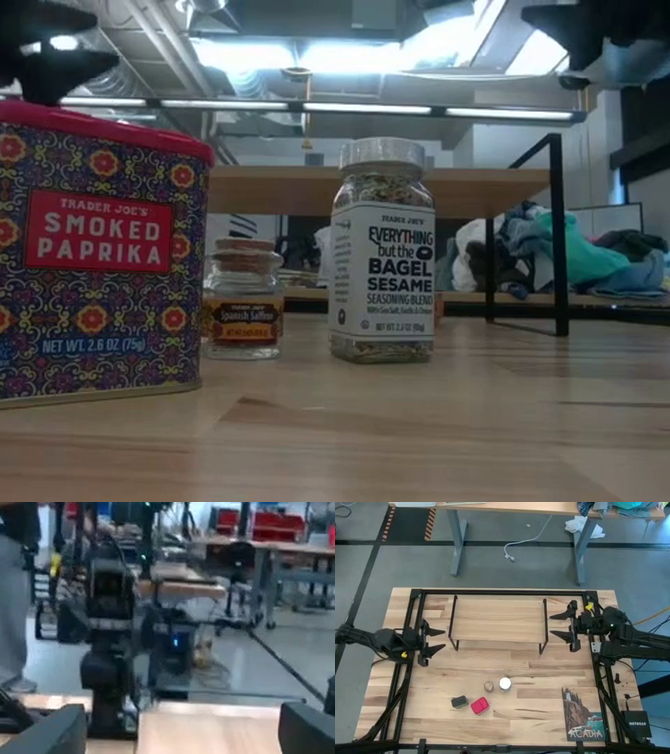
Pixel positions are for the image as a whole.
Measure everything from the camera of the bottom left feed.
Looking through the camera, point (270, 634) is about 4.48 m away.
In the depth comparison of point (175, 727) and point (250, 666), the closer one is point (175, 727).
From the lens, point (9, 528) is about 2.13 m away.
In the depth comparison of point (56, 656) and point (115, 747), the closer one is point (115, 747).
